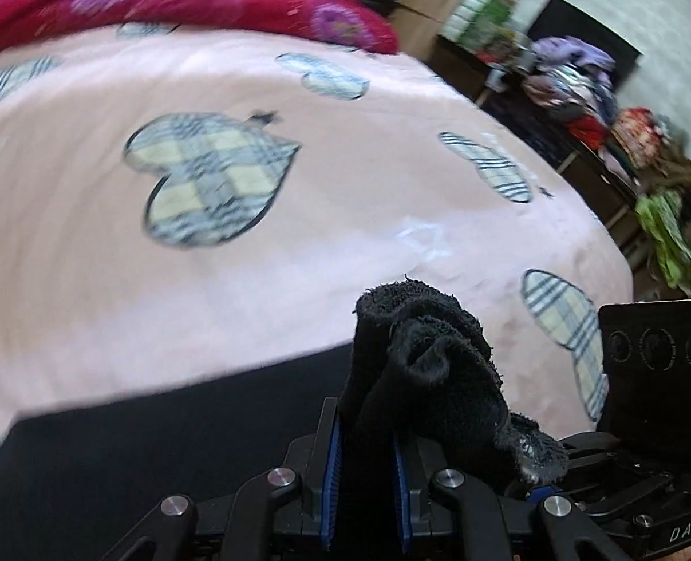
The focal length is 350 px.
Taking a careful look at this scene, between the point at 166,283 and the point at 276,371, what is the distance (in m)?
0.100

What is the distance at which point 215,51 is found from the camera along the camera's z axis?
50.8 cm

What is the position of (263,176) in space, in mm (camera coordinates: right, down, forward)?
(-80, -101, 326)

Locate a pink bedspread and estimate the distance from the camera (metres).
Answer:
[87,290], 0.188 metres

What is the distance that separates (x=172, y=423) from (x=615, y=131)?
6.612ft

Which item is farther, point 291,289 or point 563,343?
point 563,343

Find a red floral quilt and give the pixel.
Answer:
(155, 3)

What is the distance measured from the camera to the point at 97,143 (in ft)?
0.897

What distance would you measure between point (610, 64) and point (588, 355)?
1.955 metres

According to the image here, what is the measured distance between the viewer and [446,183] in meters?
0.465

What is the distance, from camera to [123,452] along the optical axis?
12.8 centimetres

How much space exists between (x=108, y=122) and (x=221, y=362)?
316mm

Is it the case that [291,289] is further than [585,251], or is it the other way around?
[585,251]

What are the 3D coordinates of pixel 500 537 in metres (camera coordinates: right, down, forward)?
(0.027, 0.044, 0.045)

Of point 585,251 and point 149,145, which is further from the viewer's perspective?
point 585,251

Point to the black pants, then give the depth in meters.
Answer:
[104, 479], 0.116 meters

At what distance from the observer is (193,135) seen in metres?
0.331

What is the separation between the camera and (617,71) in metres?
1.284

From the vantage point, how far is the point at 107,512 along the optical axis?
0.107 m

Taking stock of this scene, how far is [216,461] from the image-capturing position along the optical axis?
0.481ft
